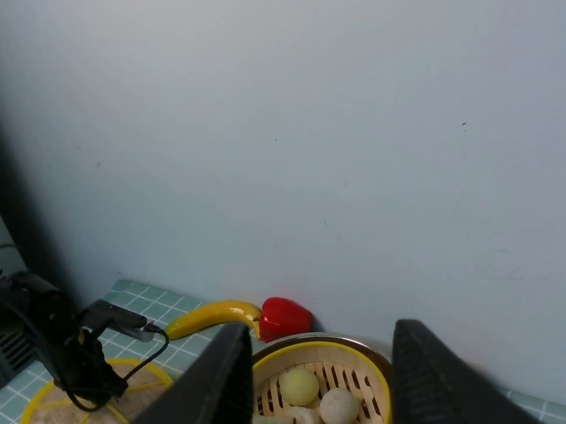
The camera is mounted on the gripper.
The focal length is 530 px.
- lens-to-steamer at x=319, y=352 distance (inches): 29.6
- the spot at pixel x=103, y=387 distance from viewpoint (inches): 25.8
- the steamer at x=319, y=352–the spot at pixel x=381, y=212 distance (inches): 8.6
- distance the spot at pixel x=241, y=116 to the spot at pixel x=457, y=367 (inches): 27.0
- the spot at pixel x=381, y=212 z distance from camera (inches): 28.1
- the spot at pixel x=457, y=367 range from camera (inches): 3.7
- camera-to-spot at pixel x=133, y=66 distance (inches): 32.0
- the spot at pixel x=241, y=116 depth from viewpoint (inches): 29.6
